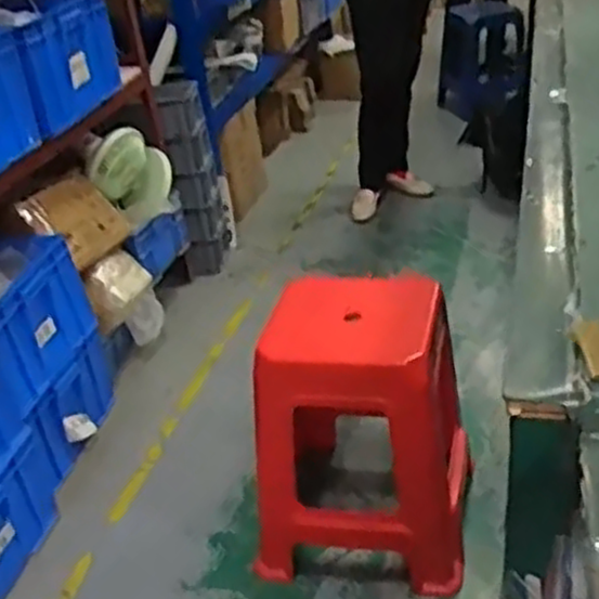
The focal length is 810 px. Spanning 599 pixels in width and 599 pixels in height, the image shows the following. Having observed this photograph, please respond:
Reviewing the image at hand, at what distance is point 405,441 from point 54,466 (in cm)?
85.2

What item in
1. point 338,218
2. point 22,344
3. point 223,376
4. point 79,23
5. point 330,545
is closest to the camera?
point 330,545

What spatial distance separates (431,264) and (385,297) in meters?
1.061

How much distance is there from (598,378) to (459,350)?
1550 millimetres

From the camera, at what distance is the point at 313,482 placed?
162.4 cm

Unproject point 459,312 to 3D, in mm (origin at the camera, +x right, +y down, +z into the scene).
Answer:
(468, 42, 2339)

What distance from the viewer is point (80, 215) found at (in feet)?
7.036

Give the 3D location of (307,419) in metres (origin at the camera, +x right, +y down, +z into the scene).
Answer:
(0.016, 0.243, 1.602)

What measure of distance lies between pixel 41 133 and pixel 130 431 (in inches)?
28.78

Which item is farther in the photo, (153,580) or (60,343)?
(60,343)

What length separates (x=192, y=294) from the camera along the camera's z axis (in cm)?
255.8

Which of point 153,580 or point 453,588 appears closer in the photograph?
point 453,588

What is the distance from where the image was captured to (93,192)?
213.9 cm

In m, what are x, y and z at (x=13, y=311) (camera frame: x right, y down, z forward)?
(-0.568, 0.030, 1.667)

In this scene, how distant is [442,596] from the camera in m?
1.409

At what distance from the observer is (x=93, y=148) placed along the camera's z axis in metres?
2.410

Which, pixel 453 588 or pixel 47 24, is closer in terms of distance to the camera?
pixel 453 588

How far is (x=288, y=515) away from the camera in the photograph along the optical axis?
1.437 metres

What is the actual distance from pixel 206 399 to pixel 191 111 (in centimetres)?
90.1

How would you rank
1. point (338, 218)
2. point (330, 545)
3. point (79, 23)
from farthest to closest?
point (338, 218) → point (79, 23) → point (330, 545)

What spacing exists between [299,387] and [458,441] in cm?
36.7

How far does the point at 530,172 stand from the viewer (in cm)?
103.1

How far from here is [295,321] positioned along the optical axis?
1386 mm
